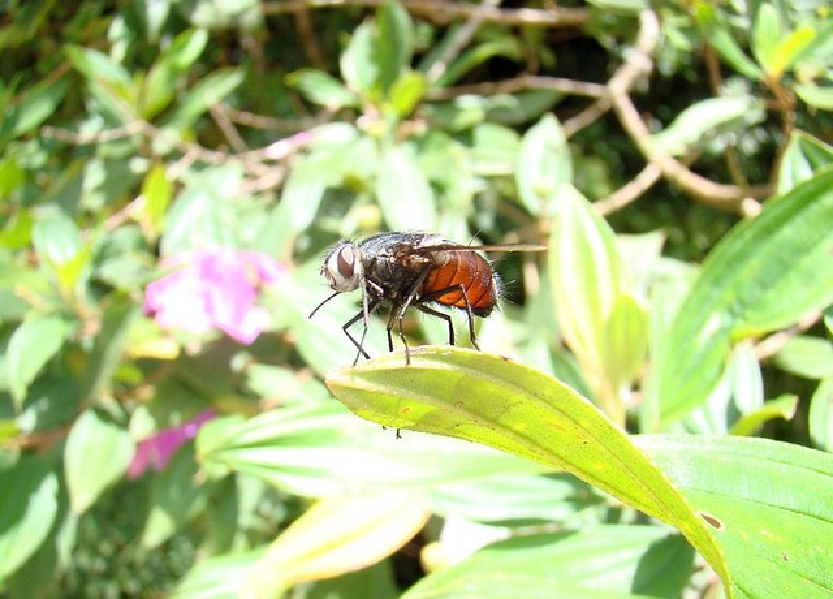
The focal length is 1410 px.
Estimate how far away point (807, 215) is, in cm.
11.4
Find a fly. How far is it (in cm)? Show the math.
Pixel: (414, 279)
Opposite edges: (328, 281), (542, 248)
Size in the image = sqrt((542 - 328)^2 + (281 - 248)^2) = 217 px
Actual size: about 1.7 cm
Distance from the camera = focal length * actual size / size in the image = 1410 * 1.7 / 217 = 11.0 cm
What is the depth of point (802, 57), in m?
0.157
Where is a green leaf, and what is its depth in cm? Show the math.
Pixel: (514, 425)
Opposite edges: (339, 370), (713, 538)
Size in the image = sqrt((713 - 339)^2 + (538 - 370)^2) = 410 px
Actual size: about 2.5 cm
Distance from the camera = focal length * actual size / size in the image = 1410 * 2.5 / 410 = 8.6 cm
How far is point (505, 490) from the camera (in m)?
0.120
